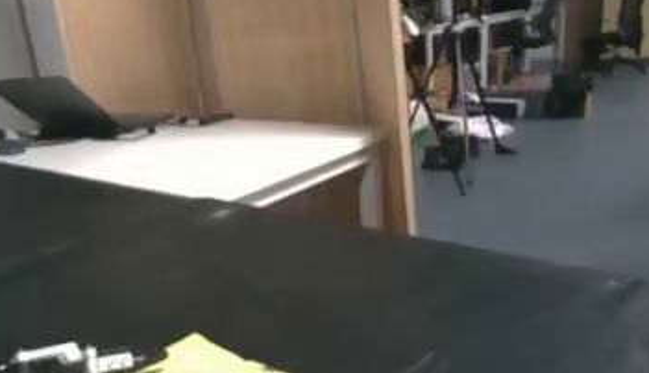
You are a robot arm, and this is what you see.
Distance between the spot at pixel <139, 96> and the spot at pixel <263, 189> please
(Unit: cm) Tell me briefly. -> Around 137 centimetres.
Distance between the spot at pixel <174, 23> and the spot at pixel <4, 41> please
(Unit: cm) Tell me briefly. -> Around 183 centimetres.
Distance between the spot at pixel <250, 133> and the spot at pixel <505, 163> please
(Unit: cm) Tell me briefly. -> Around 277 centimetres.
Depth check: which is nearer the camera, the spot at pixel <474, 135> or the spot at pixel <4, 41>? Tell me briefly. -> The spot at pixel <4, 41> is nearer.
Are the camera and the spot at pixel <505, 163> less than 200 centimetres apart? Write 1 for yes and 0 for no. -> 0
